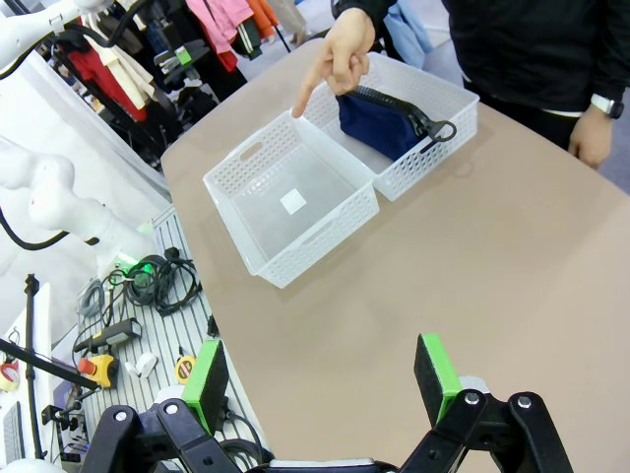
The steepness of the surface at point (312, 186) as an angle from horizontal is 0 degrees.
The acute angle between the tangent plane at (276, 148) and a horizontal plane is 79 degrees.
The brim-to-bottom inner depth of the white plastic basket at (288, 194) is 7.1 cm.
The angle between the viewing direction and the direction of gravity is 42 degrees.
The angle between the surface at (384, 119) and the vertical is 14 degrees.
